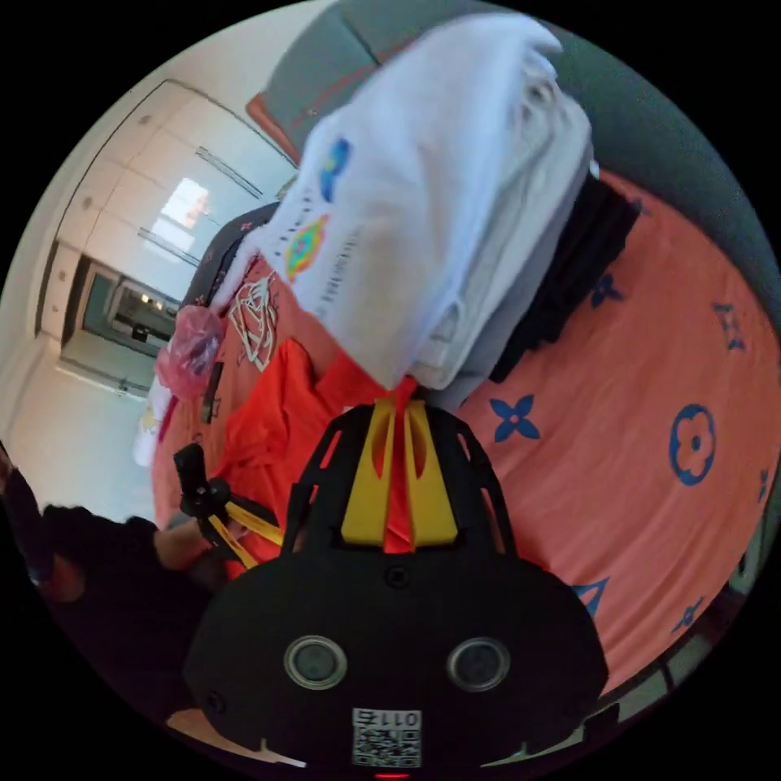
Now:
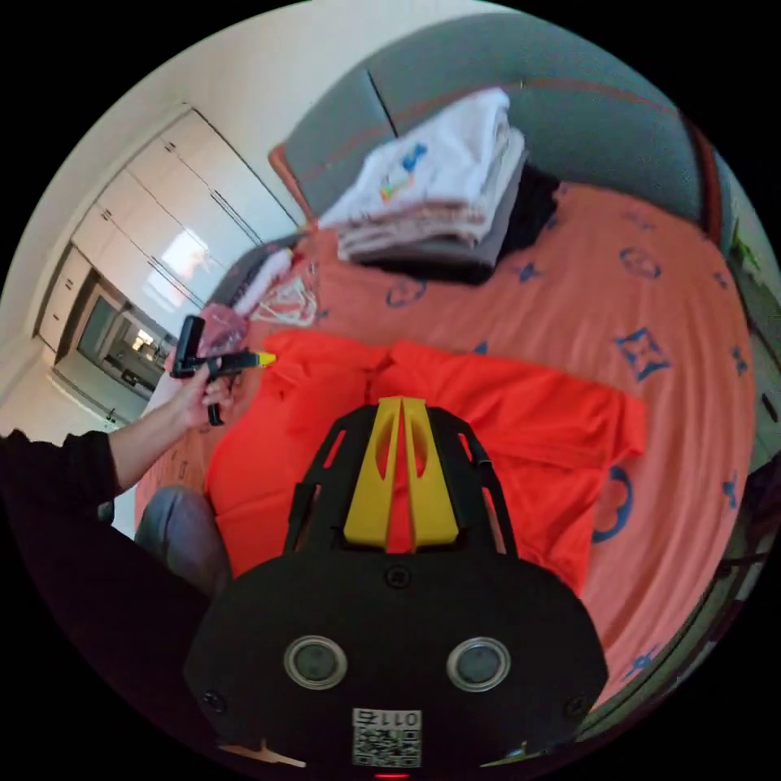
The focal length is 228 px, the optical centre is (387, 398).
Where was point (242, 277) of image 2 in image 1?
[217, 264]
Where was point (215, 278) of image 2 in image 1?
[211, 235]
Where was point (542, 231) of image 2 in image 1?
[581, 304]
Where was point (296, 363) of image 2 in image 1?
[247, 441]
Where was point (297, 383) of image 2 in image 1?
[251, 463]
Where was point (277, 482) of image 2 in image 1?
[246, 546]
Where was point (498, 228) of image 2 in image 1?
[479, 355]
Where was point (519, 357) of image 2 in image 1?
hidden
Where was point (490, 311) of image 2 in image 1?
hidden
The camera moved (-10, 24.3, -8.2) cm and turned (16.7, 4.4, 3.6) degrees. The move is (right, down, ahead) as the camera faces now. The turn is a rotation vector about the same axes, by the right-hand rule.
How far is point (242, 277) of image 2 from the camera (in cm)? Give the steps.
Same point in image 1: (217, 264)
Lens distortion: too large to triangulate
Estimated depth ≈ 76.6 cm
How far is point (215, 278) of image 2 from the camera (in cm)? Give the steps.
Same point in image 1: (211, 235)
Lens distortion: too large to triangulate
Estimated depth ≈ 164.5 cm
